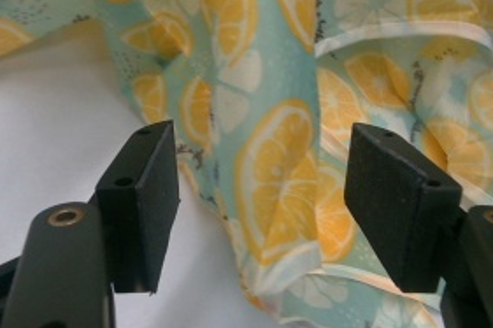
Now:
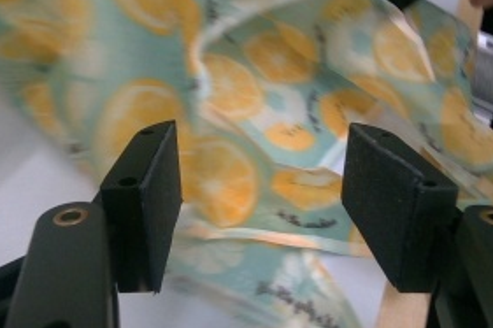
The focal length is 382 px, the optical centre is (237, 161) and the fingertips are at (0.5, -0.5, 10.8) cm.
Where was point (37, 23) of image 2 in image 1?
[169, 16]
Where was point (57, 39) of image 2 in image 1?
[181, 34]
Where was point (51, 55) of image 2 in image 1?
[175, 50]
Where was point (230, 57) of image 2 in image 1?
[336, 74]
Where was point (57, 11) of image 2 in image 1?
[186, 5]
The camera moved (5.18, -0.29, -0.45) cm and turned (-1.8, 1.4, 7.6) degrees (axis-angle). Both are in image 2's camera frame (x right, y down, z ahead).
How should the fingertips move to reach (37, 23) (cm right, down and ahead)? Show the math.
Match in image 1: (169, 16)
Lens distortion: small
With the camera's turn undone = (169, 16) rotated by (1.8, -1.4, -7.6) degrees = (139, 12)
Parallax in x = 139 - 37 = 102 px
Pixels from centre = 139 - 237 = -98 px
Depth = (focal length × move right - pixels from centre × move ahead) / parallax = (382 × 5.18 - (-98) × (-0.45)) / 102 = (1978.76 - 44.1) / 102 = 1934.66 / 102 = 19.0 cm
Right of the camera = (x - centre x) × depth / focal length = (37 - 237) × 19.0 / 382 = -9.9 cm
Down from the camera = (y - centre y) × depth / focal length = (23 - 161) × 19.0 / 382 = -6.9 cm
From the fingertips = (right, down, depth) - fingertips = (-9.9, -6.9, 19.0) - (0.5, -0.5, 10.8) = (-10.4, -6.4, 8.2) cm
Would closing now pinch that exact spot? no
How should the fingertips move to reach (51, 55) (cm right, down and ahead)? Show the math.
Match in image 1: (175, 50)
Lens distortion: small
With the camera's turn undone = (175, 50) rotated by (1.8, -1.4, -7.6) degrees = (150, 46)
Parallax in x = 150 - 51 = 99 px
Pixels from centre = 150 - 237 = -87 px
Depth = (focal length × move right - pixels from centre × move ahead) / parallax = (382 × 5.18 - (-87) × (-0.45)) / 99 = (1978.76 - 39.15) / 99 = 1939.61 / 99 = 19.6 cm
Right of the camera = (x - centre x) × depth / focal length = (51 - 237) × 19.6 / 382 = -9.5 cm
Down from the camera = (y - centre y) × depth / focal length = (55 - 161) × 19.6 / 382 = -5.4 cm
From the fingertips = (right, down, depth) - fingertips = (-9.5, -5.4, 19.6) - (0.5, -0.5, 10.8) = (-10.0, -4.9, 8.8) cm
Would closing now pinch that exact spot? no
